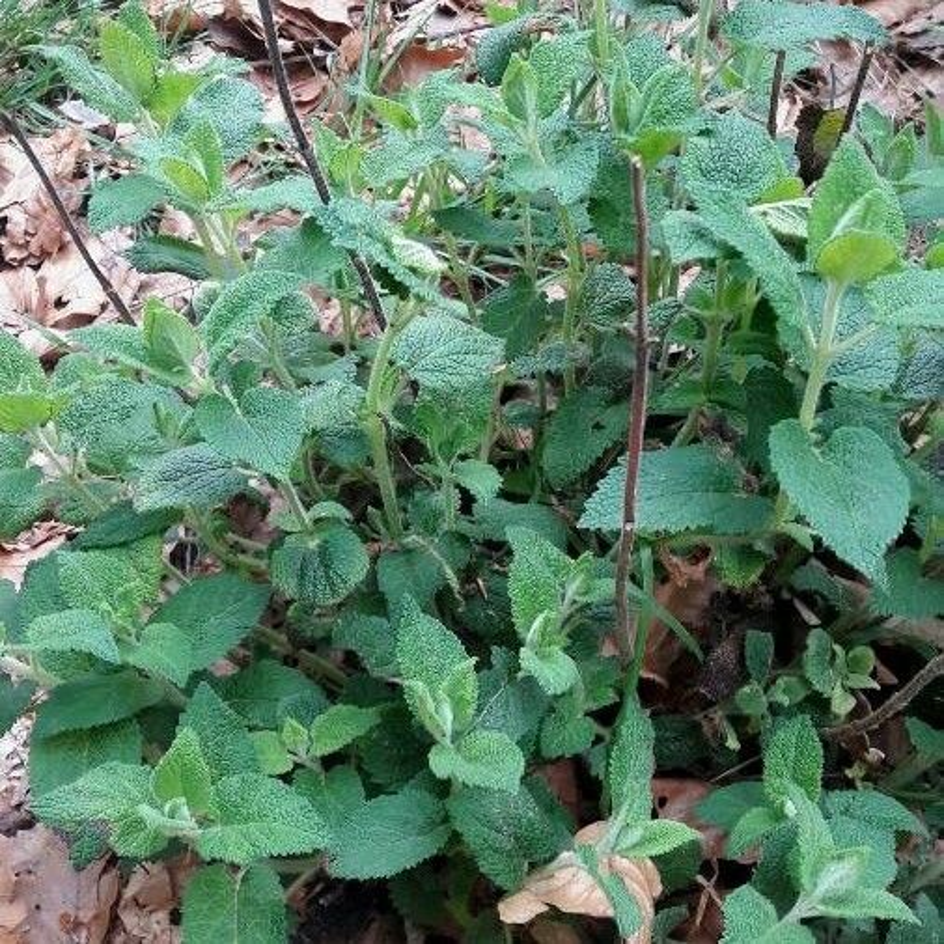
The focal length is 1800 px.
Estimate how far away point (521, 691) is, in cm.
67.9
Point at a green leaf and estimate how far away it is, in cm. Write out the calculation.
Pixel: (680, 495)
Endpoints: (588, 499), (765, 499)
Apparent size = 765 − 588 = 177 px
Real size ≈ 6.5 cm
Distance from the camera = focal length × real size ÷ apparent size = 1800 × 6.5 ÷ 177 = 66.1 cm
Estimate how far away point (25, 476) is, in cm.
70.5
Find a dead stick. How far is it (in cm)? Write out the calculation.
Pixel: (635, 430)
Endpoints: (624, 657), (642, 165)
Apparent size = √((642 − 624)² + (657 − 165)²) = 492 px
Real size ≈ 17.4 cm
Distance from the camera = focal length × real size ÷ apparent size = 1800 × 17.4 ÷ 492 = 63.7 cm
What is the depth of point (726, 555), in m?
0.695
